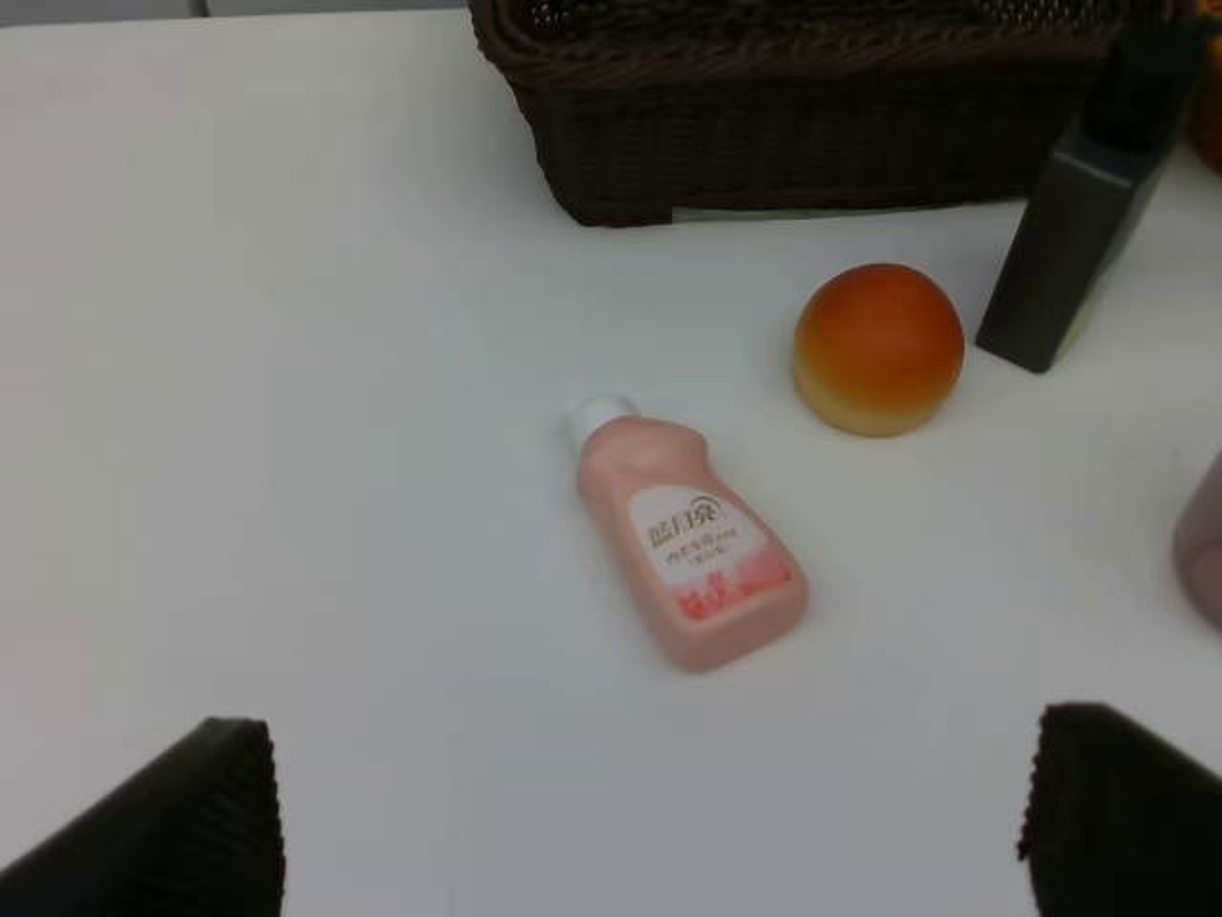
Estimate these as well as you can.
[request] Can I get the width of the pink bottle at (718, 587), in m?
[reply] 0.050 metres
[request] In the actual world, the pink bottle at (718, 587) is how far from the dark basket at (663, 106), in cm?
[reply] 21.1 centimetres
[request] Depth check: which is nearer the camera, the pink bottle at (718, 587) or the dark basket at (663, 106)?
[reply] the pink bottle
